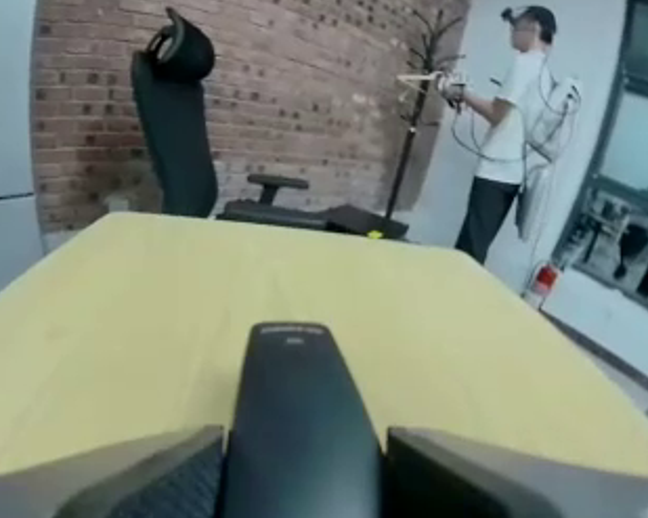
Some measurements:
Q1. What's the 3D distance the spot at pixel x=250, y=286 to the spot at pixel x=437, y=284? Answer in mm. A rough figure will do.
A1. 245 millimeters

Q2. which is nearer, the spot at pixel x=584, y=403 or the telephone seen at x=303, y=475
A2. the telephone seen at x=303, y=475

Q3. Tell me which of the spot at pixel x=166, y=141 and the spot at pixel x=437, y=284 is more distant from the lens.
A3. the spot at pixel x=166, y=141

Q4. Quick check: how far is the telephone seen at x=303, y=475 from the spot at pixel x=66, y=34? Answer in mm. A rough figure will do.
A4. 1423 millimeters

